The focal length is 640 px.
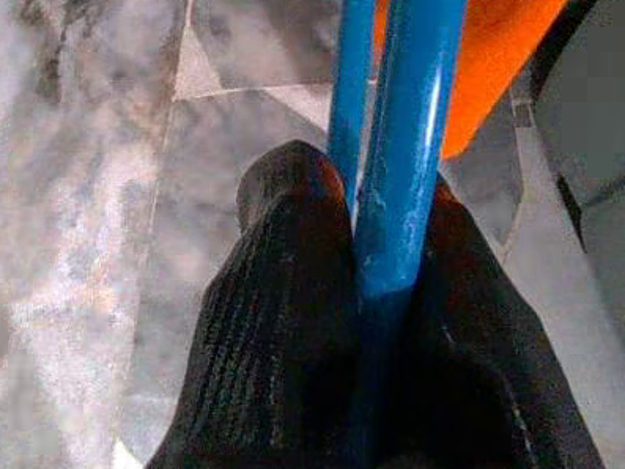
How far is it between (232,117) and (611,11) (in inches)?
17.26

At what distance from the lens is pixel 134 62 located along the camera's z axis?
787mm

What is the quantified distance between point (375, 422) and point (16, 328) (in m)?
0.709

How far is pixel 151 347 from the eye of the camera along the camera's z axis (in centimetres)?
71.2

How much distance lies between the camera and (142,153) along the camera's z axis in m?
0.762

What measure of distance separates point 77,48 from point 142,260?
288 millimetres

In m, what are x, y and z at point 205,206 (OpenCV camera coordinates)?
(-0.129, -0.033, 0.760)

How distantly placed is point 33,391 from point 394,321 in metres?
0.700

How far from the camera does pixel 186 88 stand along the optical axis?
791mm

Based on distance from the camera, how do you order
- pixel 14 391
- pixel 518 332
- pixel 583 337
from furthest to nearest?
pixel 583 337 → pixel 14 391 → pixel 518 332

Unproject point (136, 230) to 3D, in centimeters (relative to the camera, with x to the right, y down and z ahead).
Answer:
(-20.6, -0.5, 73.9)

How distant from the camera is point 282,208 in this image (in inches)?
2.90

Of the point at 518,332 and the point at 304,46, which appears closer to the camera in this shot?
the point at 518,332

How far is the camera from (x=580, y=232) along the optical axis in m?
0.822

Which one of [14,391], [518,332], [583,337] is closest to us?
[518,332]

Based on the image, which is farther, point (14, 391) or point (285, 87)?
point (285, 87)

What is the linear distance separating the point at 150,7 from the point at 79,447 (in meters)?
0.536

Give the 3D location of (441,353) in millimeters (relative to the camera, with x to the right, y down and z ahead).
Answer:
(12, 11, 63)

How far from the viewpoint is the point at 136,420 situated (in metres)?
0.691

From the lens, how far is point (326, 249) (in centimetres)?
6.9

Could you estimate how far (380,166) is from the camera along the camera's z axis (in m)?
0.065

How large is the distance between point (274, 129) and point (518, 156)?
1.060 ft

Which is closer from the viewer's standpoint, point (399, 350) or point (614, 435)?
point (399, 350)
